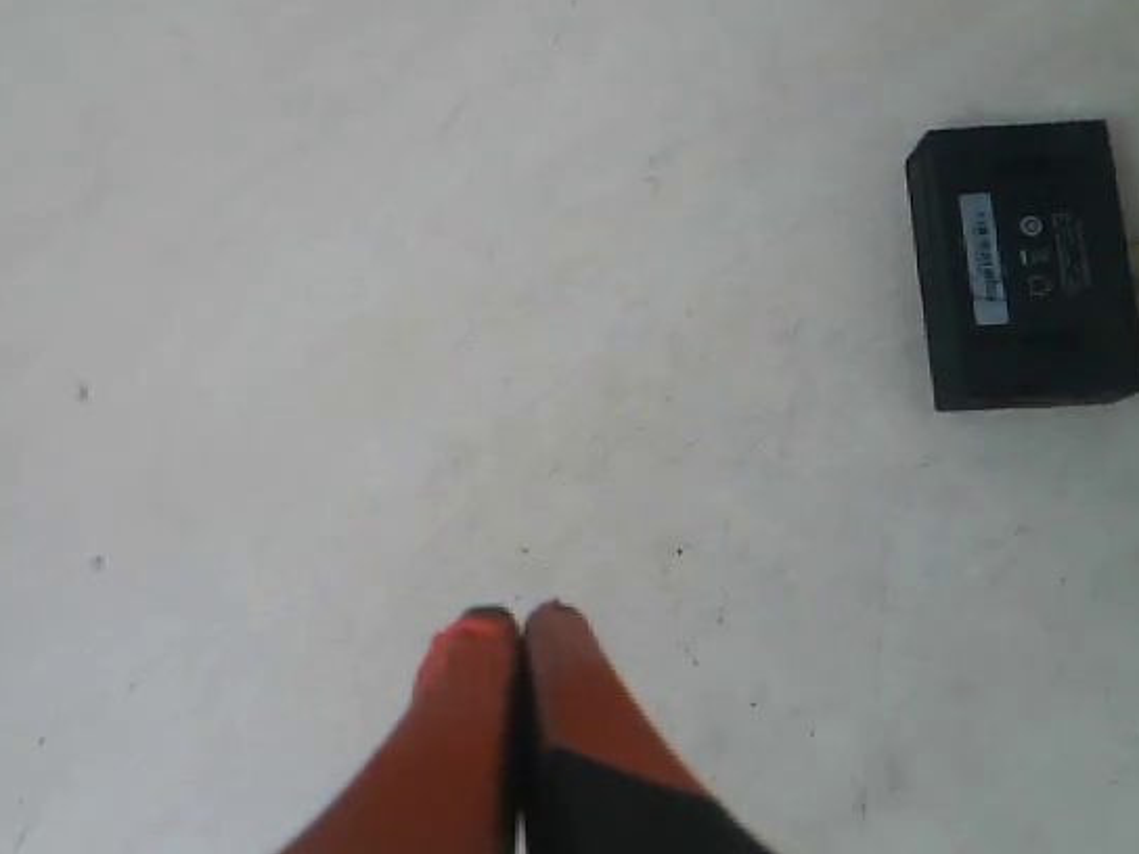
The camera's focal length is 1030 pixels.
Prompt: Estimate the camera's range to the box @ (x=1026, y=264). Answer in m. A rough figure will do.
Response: About 0.30 metres.

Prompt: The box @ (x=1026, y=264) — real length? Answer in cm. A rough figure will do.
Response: About 8 centimetres.

